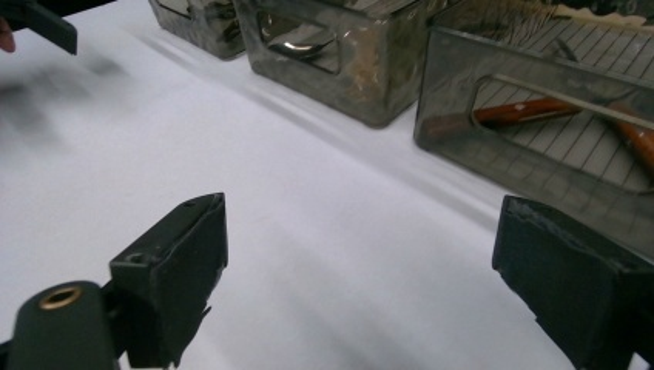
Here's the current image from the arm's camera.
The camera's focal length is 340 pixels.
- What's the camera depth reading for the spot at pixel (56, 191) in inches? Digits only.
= 8.7
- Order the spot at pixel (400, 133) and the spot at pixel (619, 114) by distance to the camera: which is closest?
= spot at pixel (619, 114)
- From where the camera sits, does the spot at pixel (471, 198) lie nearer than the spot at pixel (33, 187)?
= Yes.
